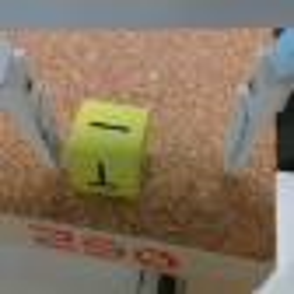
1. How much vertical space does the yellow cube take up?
It's 3.5 cm tall.
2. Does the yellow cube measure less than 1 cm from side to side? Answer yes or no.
no
